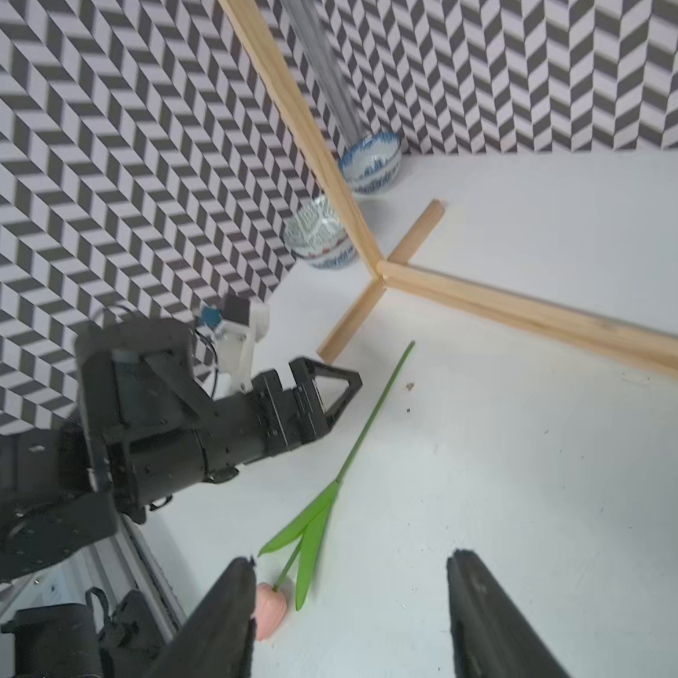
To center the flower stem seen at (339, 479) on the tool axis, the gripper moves 9 millimetres to the right and 208 millimetres down.
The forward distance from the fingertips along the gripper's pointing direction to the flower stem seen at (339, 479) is 241 millimetres.
